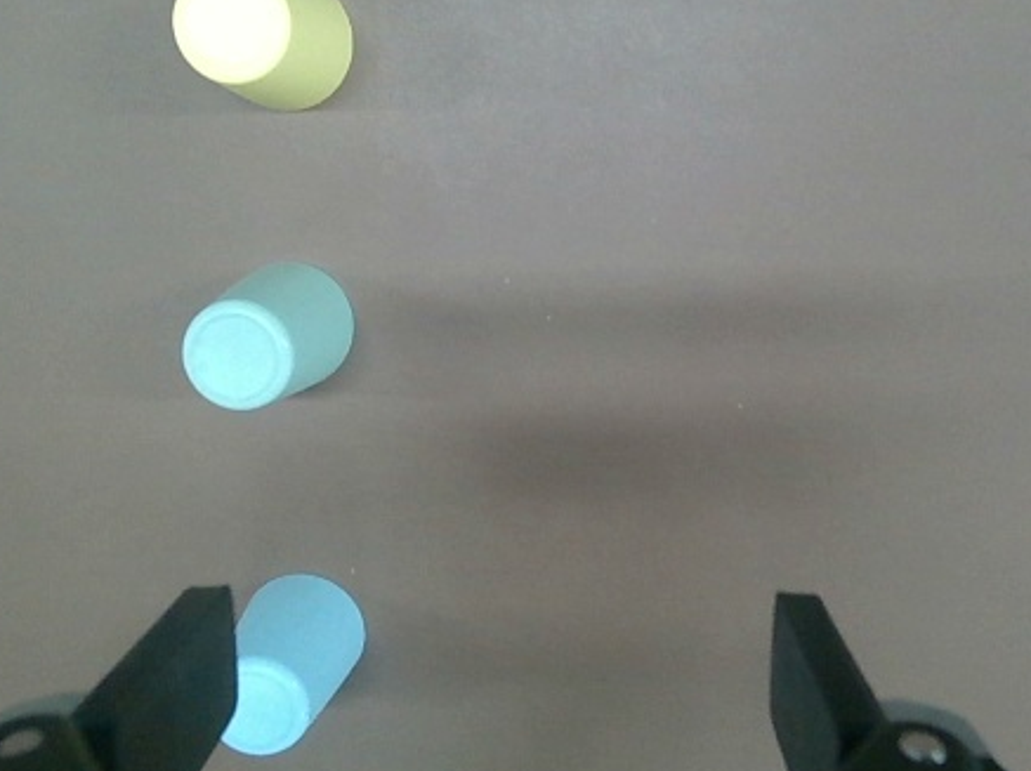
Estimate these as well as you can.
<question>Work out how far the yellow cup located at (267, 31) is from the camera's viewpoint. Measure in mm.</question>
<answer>423 millimetres or so.</answer>
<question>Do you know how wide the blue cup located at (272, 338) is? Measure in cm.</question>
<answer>About 6.2 centimetres across.</answer>
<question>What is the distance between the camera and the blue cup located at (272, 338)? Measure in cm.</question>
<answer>44.7 centimetres, roughly.</answer>
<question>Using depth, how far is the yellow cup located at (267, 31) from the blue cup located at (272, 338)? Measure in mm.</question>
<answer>Just about 146 millimetres.</answer>
